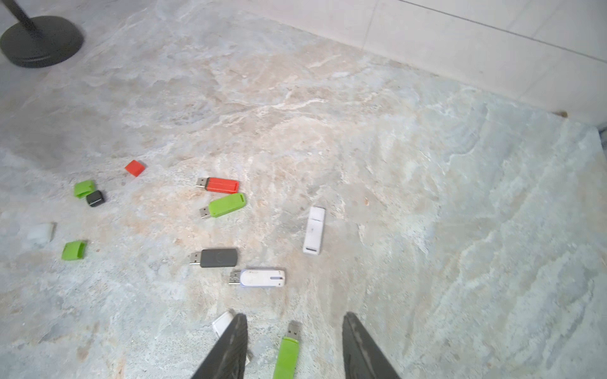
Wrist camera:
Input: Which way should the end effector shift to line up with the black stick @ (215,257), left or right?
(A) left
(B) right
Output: A
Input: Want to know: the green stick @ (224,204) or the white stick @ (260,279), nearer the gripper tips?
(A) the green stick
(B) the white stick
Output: B
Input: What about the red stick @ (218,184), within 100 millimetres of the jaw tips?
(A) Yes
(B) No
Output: B
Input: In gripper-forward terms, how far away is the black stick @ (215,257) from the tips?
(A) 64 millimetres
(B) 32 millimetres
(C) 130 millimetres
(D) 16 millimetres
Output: C
